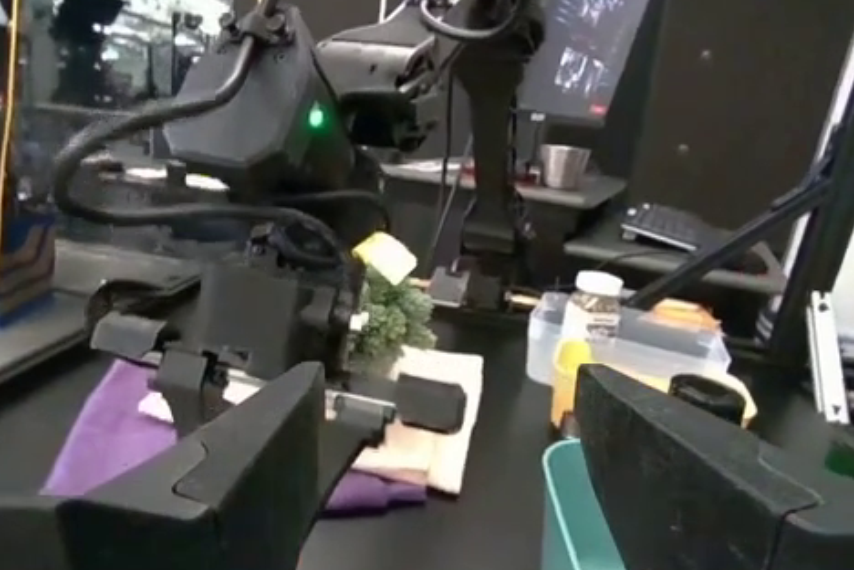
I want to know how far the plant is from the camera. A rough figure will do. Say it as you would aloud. Eighteen inches
